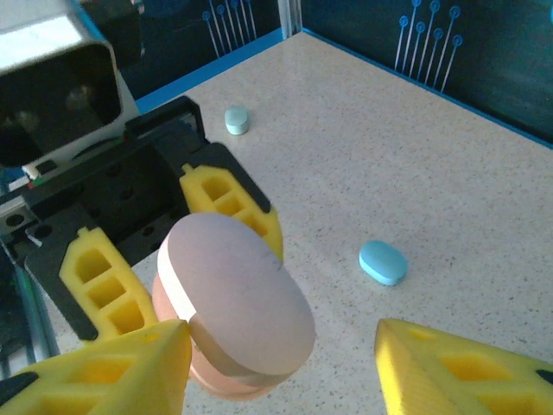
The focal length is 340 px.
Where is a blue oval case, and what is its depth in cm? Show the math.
Position in the image: (383, 262)
Edge pixels: (361, 248), (404, 276)
Apparent span = sqrt((404 - 361)**2 + (276 - 248)**2) = 51 px
Physical span ~ 5.8 cm
Distance from the camera = focal length * physical span / apparent span = 340 * 5.8 / 51 = 38.7 cm
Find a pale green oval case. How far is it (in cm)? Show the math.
Position in the image: (236, 119)
Edge pixels: (224, 122), (248, 119)
Apparent span = sqrt((248 - 224)**2 + (122 - 119)**2) = 24 px
Physical span ~ 4.2 cm
Distance from the camera = focal length * physical span / apparent span = 340 * 4.2 / 24 = 59.5 cm
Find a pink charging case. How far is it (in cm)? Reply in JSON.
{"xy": [216, 363], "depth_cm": 9.0}
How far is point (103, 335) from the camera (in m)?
0.110
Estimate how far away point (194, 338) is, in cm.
9.1
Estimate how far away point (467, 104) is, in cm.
59.8
